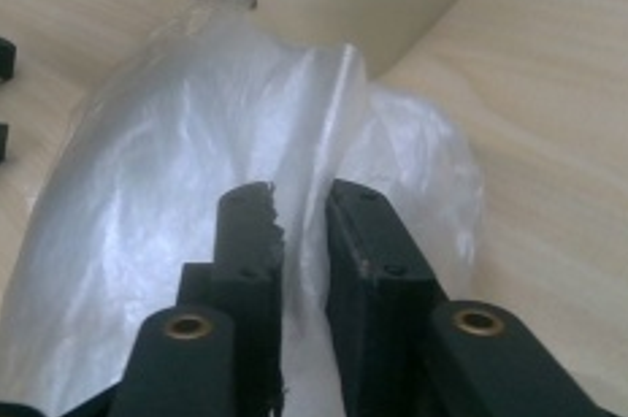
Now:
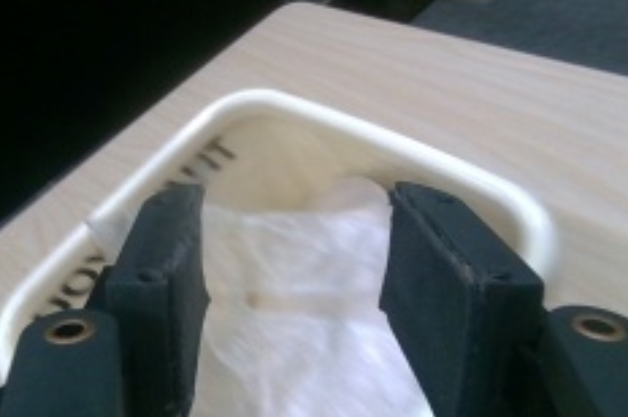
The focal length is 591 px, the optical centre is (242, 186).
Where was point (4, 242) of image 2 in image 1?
out of view
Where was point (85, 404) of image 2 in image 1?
on the gripper
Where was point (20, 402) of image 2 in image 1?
on the gripper
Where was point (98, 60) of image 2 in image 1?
out of view
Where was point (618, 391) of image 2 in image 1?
on the gripper
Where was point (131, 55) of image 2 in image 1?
out of view
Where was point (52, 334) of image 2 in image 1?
on the gripper
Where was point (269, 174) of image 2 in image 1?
out of view
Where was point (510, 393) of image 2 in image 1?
on the gripper
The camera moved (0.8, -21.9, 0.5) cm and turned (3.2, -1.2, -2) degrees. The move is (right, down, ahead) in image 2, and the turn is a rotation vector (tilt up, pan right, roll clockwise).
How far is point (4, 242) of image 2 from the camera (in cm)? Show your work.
In image 1: out of view, so can't triangulate
Estimated depth ≈ 50.6 cm
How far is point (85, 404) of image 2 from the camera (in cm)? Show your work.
In image 1: it moves with the camera, so can't triangulate
Estimated depth ≈ 5.8 cm
